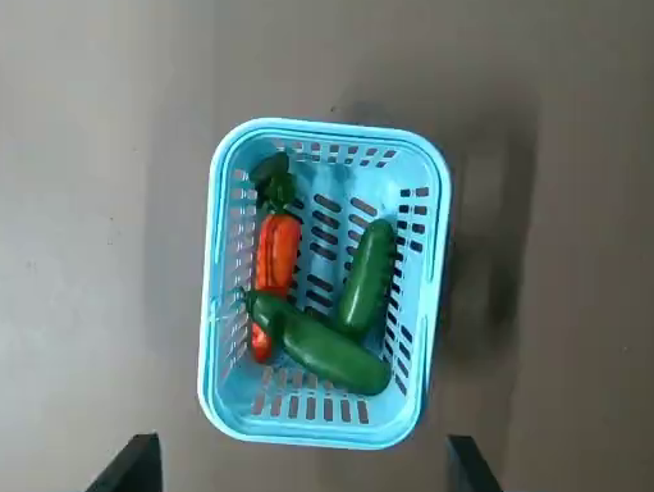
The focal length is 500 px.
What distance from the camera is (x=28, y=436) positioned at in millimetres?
581

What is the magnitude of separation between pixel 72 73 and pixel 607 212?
2.021ft

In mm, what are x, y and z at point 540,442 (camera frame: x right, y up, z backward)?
(262, -240, -589)

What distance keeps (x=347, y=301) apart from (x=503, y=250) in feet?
0.635

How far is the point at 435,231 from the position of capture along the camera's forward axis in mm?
417

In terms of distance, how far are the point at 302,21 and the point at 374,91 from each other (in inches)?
4.21

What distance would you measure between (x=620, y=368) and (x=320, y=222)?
0.400m

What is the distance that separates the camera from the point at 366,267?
525 millimetres

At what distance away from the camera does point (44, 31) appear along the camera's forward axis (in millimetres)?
540

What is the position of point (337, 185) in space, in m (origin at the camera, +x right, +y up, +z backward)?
(0.012, 0.067, -0.557)

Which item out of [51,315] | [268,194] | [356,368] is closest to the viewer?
[356,368]

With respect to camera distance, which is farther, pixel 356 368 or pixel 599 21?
pixel 599 21

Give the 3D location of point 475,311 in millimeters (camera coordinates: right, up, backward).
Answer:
(174, -77, -574)

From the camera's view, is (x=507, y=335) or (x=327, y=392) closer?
(x=327, y=392)

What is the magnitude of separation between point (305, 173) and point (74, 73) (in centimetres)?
27.0

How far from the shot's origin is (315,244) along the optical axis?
0.563 meters

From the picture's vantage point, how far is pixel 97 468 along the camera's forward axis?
1.921 ft

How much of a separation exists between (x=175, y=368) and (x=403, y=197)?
1.070 feet

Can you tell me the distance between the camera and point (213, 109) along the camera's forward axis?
1.802 ft

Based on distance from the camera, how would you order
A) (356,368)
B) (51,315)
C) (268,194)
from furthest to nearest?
(51,315) > (268,194) > (356,368)

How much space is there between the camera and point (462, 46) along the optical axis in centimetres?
54.6

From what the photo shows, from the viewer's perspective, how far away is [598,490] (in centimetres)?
59.5

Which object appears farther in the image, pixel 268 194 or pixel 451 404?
pixel 451 404
